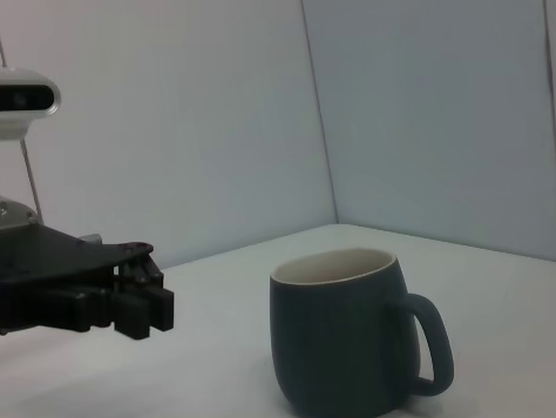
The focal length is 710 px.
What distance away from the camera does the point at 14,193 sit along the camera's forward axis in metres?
0.835

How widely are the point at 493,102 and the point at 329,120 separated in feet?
1.034

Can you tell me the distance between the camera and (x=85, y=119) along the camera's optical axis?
0.863 meters

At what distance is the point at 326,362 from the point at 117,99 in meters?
0.547

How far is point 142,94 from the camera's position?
0.890 m

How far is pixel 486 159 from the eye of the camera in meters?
0.728

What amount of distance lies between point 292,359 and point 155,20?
572 millimetres

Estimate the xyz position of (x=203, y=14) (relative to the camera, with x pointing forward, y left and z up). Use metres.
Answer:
(0.916, 0.095, 0.248)

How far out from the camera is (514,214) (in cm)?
71.3

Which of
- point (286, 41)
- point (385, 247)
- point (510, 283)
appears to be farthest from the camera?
point (286, 41)

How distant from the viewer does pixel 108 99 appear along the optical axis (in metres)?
0.872

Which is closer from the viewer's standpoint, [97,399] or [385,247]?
[97,399]

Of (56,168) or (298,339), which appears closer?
(298,339)

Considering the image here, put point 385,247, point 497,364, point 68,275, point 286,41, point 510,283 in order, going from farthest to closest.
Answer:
1. point 286,41
2. point 385,247
3. point 510,283
4. point 497,364
5. point 68,275

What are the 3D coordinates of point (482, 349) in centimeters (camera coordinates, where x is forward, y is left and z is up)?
(50.7, -14.7, -10.1)

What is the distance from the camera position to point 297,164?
1001mm

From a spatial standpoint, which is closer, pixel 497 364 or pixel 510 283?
pixel 497 364

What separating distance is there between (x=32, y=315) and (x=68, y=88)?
1.696ft

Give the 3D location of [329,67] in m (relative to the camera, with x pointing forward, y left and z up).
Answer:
(0.949, -0.068, 0.190)

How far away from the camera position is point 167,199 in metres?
0.918

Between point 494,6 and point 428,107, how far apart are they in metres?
0.146

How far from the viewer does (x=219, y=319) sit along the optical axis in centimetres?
66.5

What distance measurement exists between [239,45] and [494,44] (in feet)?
1.219
